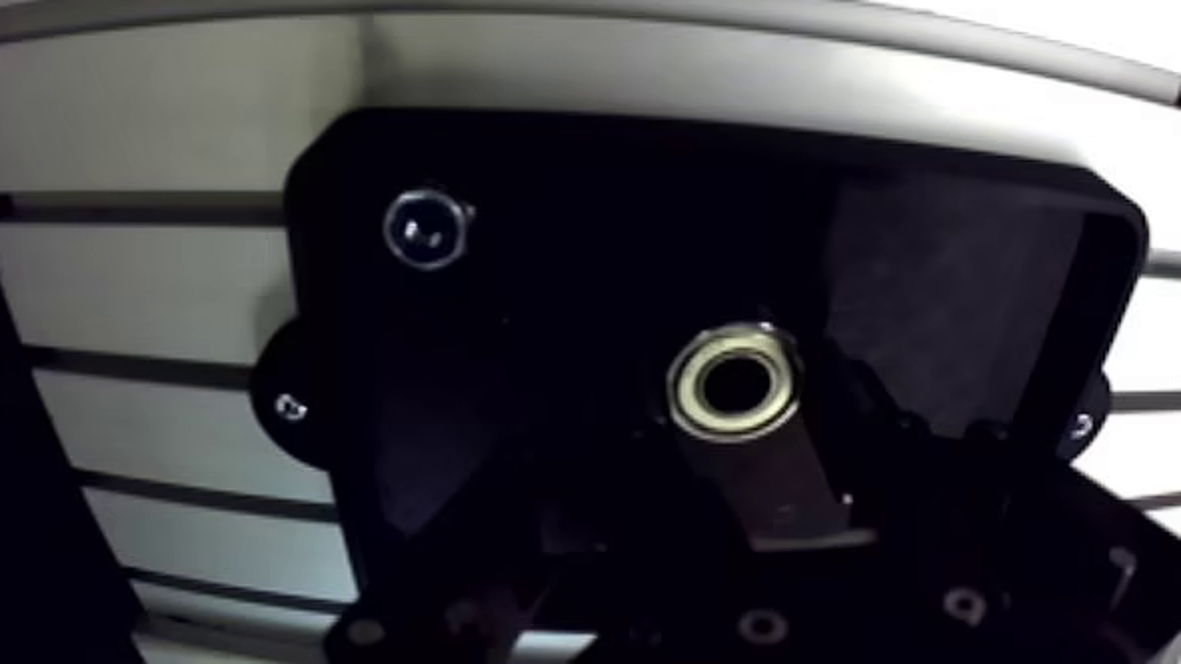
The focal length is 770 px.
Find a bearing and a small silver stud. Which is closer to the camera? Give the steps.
Bearing: pixel (734, 381), depth ≈ 17.7 cm
Small silver stud: pixel (424, 229), depth ≈ 15.4 cm
Comparison: 15.4 < 17.7
Closer: small silver stud
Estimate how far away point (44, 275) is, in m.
0.173
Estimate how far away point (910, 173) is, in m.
0.153
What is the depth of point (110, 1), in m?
0.143
